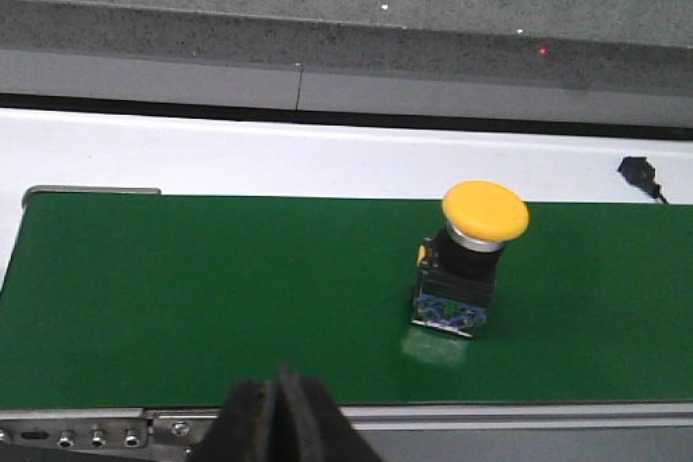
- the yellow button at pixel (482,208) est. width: 1.5 inches
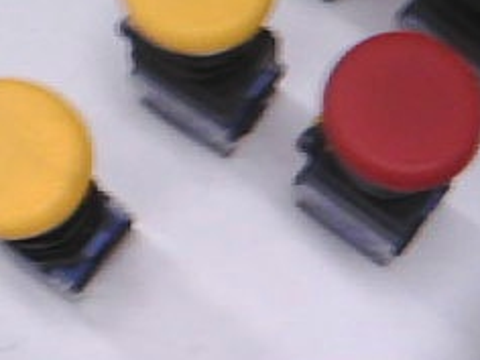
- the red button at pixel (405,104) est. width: 1.5 inches
